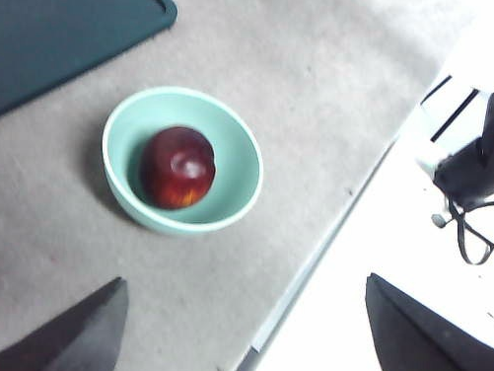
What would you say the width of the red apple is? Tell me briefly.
The red apple is roughly 2.1 inches across.
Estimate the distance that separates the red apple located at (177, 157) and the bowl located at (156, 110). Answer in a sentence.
As the crow flies, the red apple located at (177, 157) to the bowl located at (156, 110) is 2.4 inches.
